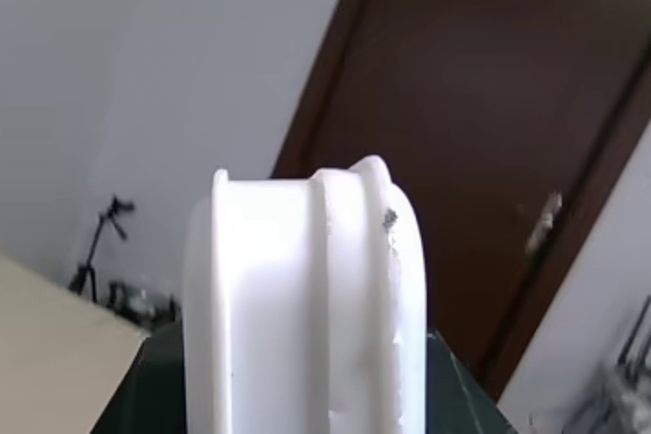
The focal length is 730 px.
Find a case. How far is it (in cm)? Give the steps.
Pixel: (310, 400)
Endpoints: (186, 401), (424, 390)
Apparent size = sqrt((424 - 186)**2 + (401 - 390)**2) = 238 px
Actual size ~ 2.8 cm
Depth = focal length * actual size / apparent size = 730 * 2.8 / 238 = 8.6 cm
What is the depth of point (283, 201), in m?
0.088
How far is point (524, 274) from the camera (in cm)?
237.1
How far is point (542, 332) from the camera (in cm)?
238.9
